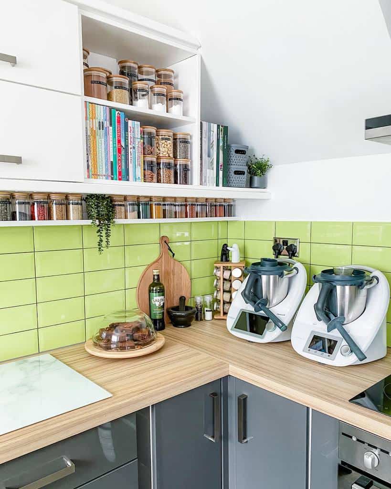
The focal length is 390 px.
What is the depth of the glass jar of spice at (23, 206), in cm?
142.8
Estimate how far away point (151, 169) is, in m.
1.66
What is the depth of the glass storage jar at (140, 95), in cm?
164.3
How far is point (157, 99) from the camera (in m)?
1.69
